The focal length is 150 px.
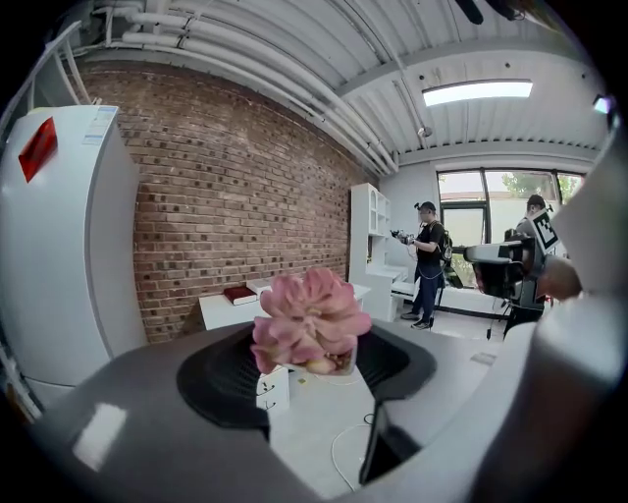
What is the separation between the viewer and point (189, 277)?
2.561ft

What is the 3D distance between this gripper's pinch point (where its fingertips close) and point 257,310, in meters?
0.770

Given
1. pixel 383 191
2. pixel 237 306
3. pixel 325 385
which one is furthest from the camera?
pixel 383 191

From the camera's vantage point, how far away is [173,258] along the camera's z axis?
27.83 inches

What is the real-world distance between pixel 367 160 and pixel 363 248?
1.731 metres

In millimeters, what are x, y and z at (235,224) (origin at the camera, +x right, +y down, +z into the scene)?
(-535, -180, 986)

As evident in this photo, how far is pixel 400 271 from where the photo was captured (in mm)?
1871

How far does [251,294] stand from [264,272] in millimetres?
299

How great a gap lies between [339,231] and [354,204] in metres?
0.433

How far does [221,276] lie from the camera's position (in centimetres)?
92.7

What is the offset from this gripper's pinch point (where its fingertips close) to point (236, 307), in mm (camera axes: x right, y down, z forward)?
(-434, 280, 663)

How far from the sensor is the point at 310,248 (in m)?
1.527

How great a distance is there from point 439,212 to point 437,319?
1853 mm

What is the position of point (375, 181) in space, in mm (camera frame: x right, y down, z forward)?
(1327, -1406, 2740)

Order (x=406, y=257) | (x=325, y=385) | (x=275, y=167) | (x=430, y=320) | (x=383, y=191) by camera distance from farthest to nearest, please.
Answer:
(x=383, y=191), (x=406, y=257), (x=430, y=320), (x=275, y=167), (x=325, y=385)

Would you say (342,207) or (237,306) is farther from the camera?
(342,207)

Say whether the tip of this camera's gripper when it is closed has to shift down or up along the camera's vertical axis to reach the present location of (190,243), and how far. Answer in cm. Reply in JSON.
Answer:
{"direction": "up", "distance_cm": 9.4}

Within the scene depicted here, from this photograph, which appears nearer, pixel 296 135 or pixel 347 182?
pixel 296 135

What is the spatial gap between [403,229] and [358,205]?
138.7cm

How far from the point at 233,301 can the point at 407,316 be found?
7.715 feet

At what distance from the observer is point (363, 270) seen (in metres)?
1.814

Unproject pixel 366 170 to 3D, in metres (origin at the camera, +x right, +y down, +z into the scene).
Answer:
(1.026, -1.458, 2.438)

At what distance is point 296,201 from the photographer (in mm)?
1368

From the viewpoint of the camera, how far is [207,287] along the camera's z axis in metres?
0.861

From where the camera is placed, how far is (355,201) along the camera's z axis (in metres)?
1.886

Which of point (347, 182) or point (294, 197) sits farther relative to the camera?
point (347, 182)

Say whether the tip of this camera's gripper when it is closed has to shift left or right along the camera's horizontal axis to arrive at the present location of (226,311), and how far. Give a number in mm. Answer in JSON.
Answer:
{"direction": "left", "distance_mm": 465}
